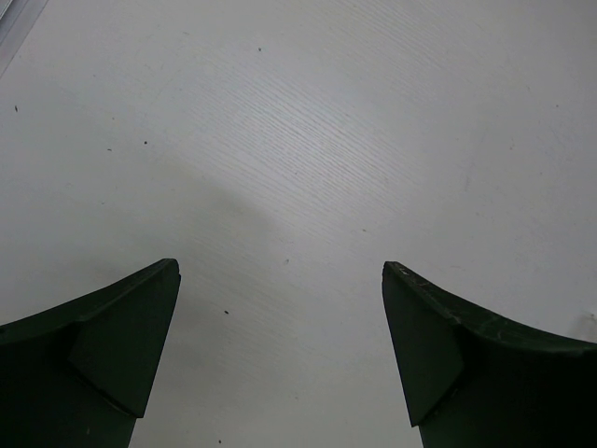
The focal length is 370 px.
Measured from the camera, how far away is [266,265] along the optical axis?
0.311 meters

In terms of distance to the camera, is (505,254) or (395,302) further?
(505,254)

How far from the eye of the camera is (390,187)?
0.328m

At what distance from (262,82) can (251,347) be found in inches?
8.76

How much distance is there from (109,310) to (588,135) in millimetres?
457

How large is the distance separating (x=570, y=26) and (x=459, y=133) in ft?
0.526

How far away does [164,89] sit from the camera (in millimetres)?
286

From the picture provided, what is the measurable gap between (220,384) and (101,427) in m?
0.232

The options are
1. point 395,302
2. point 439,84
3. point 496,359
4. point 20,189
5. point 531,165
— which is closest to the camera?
point 496,359

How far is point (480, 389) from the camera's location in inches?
2.78

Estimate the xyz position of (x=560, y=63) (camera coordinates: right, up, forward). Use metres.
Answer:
(0.263, 0.160, 0.355)

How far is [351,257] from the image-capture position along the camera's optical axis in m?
0.325

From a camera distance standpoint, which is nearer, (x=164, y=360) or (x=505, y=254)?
(x=164, y=360)

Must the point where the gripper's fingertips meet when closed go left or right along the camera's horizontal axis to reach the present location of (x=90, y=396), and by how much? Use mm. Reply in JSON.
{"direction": "left", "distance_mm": 44}

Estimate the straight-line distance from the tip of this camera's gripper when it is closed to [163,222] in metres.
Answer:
0.174

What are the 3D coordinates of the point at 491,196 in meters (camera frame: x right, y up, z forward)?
(0.192, 0.030, 0.349)

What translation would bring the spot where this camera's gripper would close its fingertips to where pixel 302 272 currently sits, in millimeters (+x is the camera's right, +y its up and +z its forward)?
(15, -22, 168)

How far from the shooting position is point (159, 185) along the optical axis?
29.0 centimetres

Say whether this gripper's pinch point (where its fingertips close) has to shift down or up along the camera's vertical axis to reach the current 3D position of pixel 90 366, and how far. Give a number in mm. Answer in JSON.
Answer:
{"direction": "down", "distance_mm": 17}

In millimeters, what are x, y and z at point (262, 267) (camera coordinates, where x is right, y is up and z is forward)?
(-24, -34, 310)

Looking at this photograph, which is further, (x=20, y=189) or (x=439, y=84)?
(x=439, y=84)

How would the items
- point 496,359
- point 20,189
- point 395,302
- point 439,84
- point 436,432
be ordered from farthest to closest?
point 439,84 → point 20,189 → point 395,302 → point 436,432 → point 496,359

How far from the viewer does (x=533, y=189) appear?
0.358 m

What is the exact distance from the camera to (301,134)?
0.310 metres

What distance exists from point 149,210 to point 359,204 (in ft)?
0.578

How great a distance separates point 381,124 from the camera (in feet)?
1.060

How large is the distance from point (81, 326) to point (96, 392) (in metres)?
0.020
